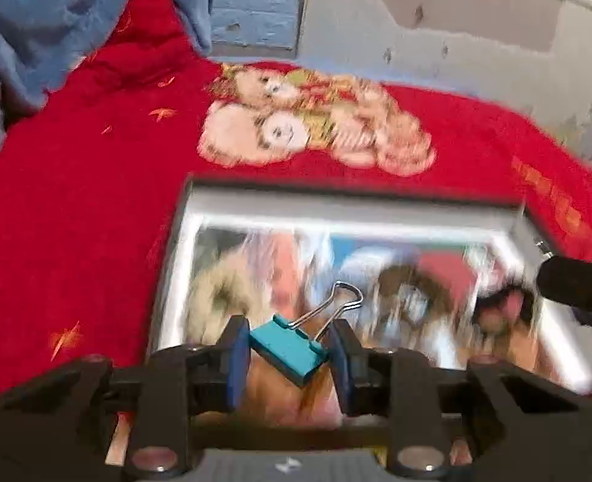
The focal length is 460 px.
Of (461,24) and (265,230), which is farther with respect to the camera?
(461,24)

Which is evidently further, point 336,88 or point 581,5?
point 581,5

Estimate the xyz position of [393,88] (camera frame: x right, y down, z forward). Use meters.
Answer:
(0.163, -0.253, 0.718)

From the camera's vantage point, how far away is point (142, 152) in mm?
452

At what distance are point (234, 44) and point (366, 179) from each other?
63.5 cm

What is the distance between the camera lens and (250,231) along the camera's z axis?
36.5 cm

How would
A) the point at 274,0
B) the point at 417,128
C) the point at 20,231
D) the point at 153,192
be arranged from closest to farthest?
the point at 20,231, the point at 153,192, the point at 417,128, the point at 274,0

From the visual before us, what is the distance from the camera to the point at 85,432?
0.069 m

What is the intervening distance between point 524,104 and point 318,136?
2.954 feet

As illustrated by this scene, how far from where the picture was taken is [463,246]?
39.0cm

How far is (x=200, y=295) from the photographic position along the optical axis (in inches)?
11.06

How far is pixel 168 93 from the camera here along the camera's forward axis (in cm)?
56.9

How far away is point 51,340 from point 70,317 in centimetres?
2.2

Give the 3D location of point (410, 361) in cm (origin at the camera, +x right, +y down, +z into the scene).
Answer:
(2.6, 2.7, 9.8)

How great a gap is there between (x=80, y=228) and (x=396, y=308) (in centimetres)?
24.9

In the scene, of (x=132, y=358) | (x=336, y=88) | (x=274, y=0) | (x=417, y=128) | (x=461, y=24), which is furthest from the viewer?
(x=461, y=24)

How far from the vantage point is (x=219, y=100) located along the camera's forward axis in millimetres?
573

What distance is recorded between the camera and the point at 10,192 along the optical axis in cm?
35.1

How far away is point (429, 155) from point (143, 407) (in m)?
0.528

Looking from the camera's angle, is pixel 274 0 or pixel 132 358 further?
pixel 274 0

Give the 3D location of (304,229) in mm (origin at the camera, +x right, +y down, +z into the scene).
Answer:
(7, -10, 378)

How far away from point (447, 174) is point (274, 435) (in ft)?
1.317

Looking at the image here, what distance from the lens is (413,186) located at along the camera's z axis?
0.482 metres
